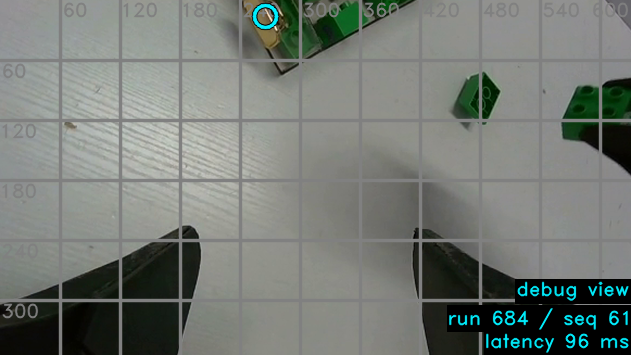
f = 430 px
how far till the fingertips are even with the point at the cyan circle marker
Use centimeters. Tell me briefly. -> Around 20.1 cm to go.
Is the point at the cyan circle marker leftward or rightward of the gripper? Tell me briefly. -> Left, no doubt.
